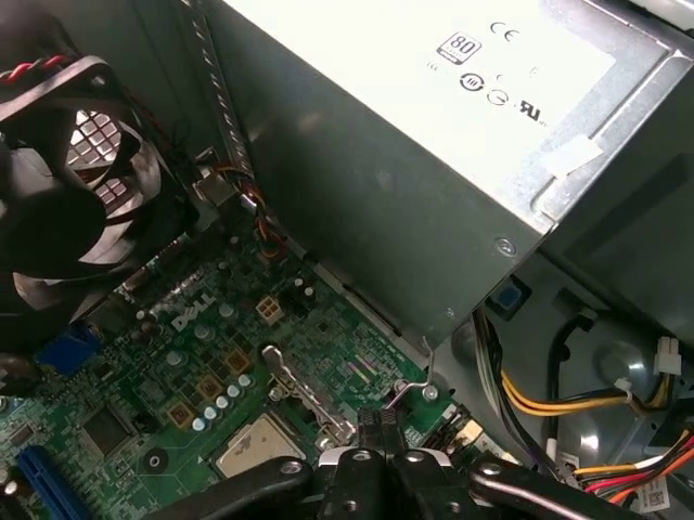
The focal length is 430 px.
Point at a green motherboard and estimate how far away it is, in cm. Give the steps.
Location: (143, 428)
Opposite edges: (76, 492), (330, 287)
Size in pixels = √((330 - 76)² + (492 - 287)²) = 326 px
Actual size ≈ 16.1 cm
Distance = focal length × actual size / size in pixels = 430 × 16.1 / 326 = 21.2 cm
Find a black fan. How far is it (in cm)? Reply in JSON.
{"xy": [71, 244], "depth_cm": 15.7}
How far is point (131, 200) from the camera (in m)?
0.193
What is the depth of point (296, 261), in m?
0.252
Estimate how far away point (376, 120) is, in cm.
11.6
